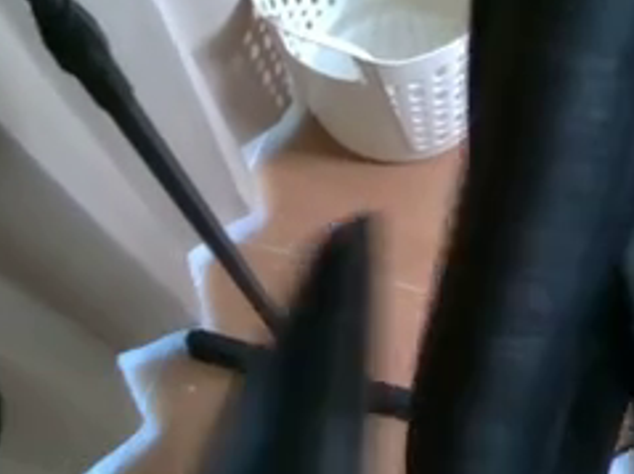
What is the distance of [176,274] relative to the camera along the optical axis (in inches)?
48.34

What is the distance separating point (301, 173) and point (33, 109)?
641 millimetres

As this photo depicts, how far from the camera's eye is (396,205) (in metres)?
1.393

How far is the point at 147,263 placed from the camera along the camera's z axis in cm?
113.3

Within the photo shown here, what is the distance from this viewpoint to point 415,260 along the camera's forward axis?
4.394 ft

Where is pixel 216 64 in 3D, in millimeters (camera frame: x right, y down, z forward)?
(-129, -225, 1162)

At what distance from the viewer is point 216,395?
1.292m

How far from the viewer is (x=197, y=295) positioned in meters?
1.313

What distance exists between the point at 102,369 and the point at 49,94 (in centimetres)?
45.6

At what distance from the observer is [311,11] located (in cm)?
133.0

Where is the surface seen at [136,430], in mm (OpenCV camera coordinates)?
(-263, 286, 1301)

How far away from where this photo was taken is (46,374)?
42.89 inches

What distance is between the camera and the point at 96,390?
1.195 m

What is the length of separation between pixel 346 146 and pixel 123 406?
0.544 metres

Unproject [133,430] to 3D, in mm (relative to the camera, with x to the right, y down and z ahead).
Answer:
(-267, 286, 1299)
